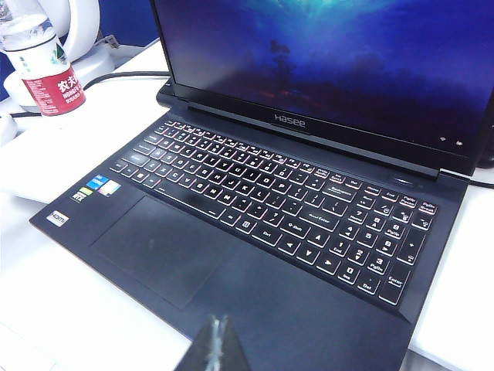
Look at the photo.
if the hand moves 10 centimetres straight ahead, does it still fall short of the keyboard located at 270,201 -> yep
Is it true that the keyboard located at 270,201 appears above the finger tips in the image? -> yep
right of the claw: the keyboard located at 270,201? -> yep
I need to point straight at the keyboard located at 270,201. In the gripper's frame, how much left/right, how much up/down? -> right: 2.3 centimetres, down: 10.6 centimetres
